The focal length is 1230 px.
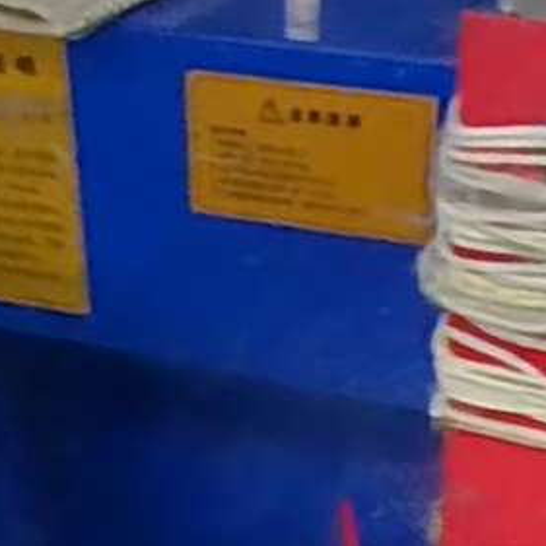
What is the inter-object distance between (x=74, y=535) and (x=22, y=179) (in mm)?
254

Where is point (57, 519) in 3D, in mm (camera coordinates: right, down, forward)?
(-119, 137, 695)

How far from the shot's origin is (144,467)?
720 millimetres

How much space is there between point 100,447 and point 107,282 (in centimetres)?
19.1

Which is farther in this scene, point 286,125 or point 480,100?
point 286,125

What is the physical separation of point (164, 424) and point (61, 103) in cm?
26.6

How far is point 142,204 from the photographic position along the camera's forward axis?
1.725ft

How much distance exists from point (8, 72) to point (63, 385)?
22.5 centimetres

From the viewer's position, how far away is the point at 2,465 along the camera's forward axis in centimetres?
66.1

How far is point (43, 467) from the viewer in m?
0.68

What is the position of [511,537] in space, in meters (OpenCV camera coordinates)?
(0.054, 0.059, 0.278)

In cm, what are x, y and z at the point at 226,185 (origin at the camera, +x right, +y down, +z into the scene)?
(-1.9, -3.5, 49.0)

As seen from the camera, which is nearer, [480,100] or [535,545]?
[480,100]

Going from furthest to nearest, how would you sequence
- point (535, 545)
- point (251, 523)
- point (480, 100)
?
point (251, 523)
point (535, 545)
point (480, 100)

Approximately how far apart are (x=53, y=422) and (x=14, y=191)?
0.19 metres

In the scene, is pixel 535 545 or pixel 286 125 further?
pixel 286 125

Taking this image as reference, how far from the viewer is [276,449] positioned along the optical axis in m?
0.76

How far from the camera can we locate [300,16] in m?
0.58

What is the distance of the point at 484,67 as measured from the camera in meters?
0.23

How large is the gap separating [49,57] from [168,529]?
0.34 metres

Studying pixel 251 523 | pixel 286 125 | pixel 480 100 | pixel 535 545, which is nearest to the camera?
pixel 480 100

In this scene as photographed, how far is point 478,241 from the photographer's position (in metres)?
0.25

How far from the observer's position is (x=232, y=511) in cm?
74.9
